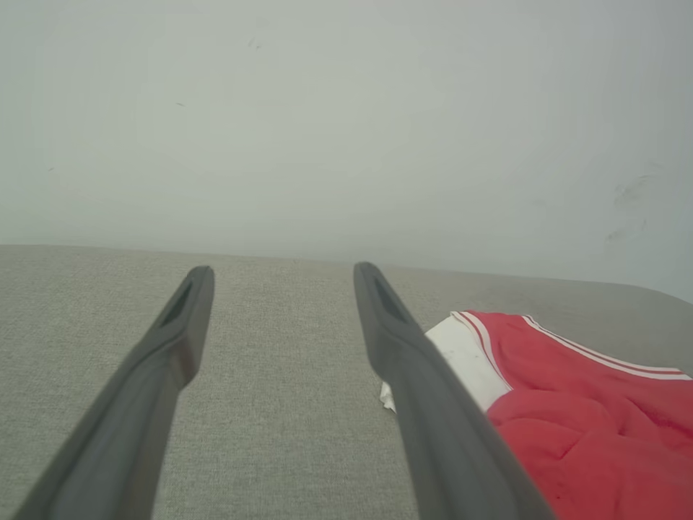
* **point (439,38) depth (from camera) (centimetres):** 53
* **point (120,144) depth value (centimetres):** 50
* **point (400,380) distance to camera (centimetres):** 8
